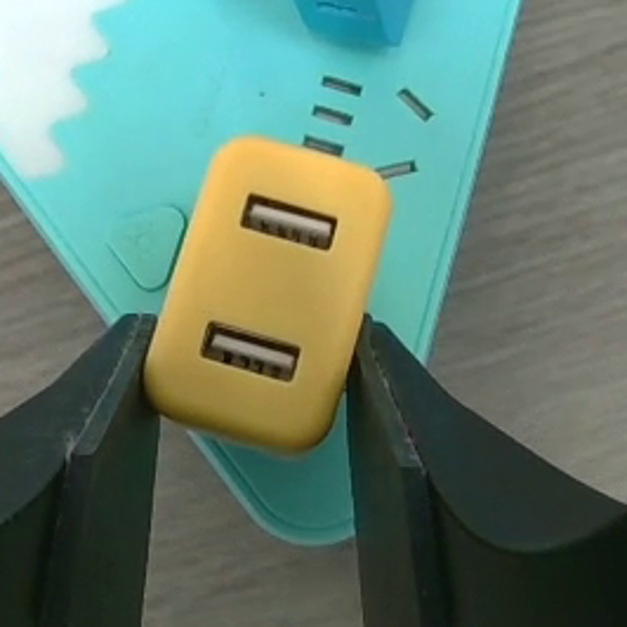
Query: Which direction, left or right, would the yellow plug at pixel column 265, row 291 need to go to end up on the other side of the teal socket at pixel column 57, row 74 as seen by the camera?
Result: left
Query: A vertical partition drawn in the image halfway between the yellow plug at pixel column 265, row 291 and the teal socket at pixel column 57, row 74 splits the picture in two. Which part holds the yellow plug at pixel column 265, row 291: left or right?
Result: right
